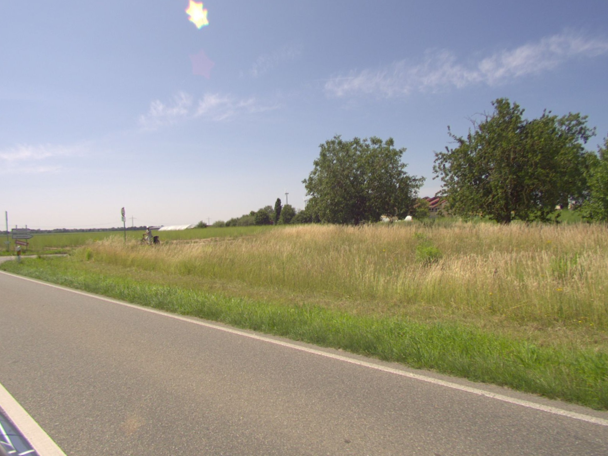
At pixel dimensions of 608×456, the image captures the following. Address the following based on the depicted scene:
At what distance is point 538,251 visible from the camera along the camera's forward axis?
39.7ft

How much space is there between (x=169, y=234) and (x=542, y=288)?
40658 millimetres

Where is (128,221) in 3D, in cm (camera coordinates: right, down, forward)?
(-1243, -46, 2718)

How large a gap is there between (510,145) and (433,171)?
5.02 m

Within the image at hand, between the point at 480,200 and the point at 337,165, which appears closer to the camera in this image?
the point at 480,200

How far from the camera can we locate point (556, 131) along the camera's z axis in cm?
2113

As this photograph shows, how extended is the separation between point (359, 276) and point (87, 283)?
7.90 meters

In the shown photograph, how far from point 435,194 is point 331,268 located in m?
17.8

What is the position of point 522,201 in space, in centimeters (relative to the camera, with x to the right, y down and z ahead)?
(1300, -156, 2297)

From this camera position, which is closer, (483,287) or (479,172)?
(483,287)

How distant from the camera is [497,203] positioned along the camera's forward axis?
23.8 m

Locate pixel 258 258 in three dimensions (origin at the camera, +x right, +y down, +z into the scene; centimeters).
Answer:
(-177, 116, 1488)

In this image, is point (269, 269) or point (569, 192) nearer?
point (269, 269)

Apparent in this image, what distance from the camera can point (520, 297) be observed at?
707 centimetres

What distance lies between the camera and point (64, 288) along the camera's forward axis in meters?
11.3

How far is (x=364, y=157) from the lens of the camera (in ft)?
101

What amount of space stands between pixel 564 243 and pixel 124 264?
17866 millimetres

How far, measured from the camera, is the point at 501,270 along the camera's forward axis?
31.5ft

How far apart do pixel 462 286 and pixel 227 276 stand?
24.1 feet

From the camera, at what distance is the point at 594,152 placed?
1790 cm

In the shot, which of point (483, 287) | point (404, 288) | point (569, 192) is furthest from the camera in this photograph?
point (569, 192)

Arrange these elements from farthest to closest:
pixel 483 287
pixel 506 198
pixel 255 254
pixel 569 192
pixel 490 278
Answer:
1. pixel 506 198
2. pixel 569 192
3. pixel 255 254
4. pixel 490 278
5. pixel 483 287

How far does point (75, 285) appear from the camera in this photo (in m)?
11.4
